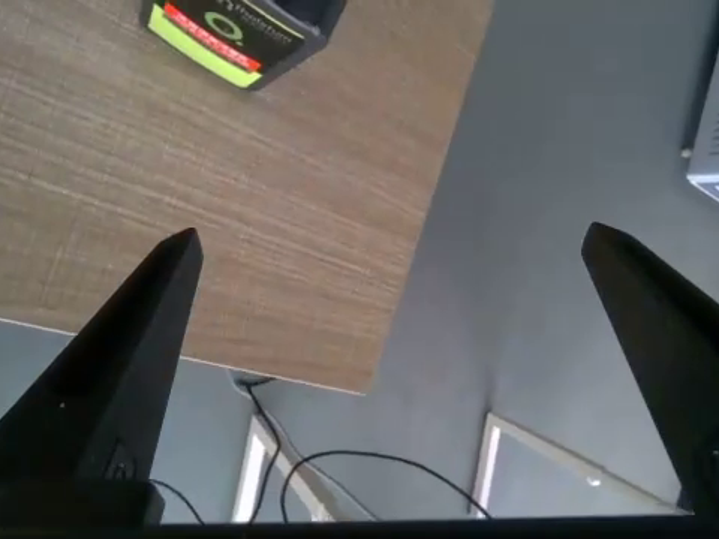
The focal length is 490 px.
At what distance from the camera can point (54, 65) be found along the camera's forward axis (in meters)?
0.220

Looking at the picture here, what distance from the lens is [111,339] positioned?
87mm

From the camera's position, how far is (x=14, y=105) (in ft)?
0.702

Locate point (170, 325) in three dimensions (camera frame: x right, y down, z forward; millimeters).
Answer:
(-40, 12, 104)

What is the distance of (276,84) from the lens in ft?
0.894

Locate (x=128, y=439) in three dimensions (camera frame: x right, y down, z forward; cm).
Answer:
(-3.9, 2.9, 8.2)

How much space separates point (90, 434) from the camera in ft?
0.228

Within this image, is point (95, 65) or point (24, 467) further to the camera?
point (95, 65)

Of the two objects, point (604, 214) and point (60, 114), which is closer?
point (60, 114)

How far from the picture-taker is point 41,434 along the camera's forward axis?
0.069 meters

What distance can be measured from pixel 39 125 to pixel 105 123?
2.8cm

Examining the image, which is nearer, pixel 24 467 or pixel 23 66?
pixel 24 467

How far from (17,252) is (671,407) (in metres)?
0.254

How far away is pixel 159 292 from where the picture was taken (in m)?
0.099

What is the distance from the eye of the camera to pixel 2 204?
216 millimetres

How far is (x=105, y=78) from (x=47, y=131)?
0.121ft

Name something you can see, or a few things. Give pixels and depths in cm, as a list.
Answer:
- black bottle [234,27]: 19.6 cm

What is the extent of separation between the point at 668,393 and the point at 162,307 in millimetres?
100
